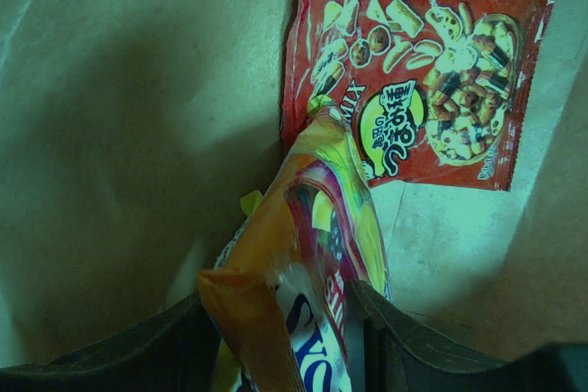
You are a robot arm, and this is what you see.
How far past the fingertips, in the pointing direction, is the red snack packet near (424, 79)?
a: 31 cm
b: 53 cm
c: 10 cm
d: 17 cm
c: 10 cm
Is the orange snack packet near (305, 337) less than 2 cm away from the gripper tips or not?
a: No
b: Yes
a: No
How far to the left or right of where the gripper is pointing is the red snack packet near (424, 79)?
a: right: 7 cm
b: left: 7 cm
a: right: 7 cm
